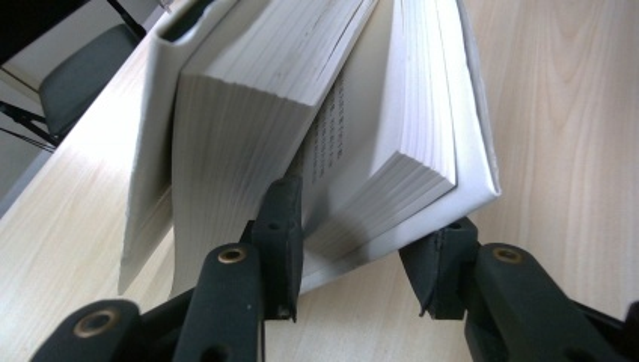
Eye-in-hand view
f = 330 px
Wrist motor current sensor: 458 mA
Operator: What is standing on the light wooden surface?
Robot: A thick, partly open book
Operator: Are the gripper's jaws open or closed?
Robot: The gripper's jaws are open, with a gap between them.
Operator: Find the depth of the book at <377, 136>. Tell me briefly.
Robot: Estimated at 7.8 centimetres.
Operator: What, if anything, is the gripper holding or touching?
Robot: The gripper appears to be touching a thick white book, with one finger between its pages.
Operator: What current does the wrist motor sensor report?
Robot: The wrist motor sensor reports 458 mA.
